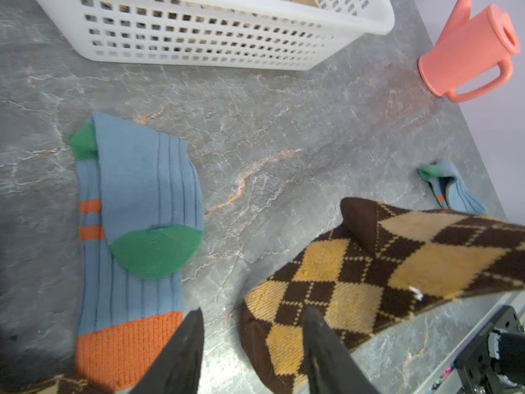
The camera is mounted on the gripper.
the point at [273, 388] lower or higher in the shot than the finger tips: lower
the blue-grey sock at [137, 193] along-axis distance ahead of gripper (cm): 10
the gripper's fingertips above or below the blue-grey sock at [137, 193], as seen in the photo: below
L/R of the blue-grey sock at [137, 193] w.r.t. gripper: left
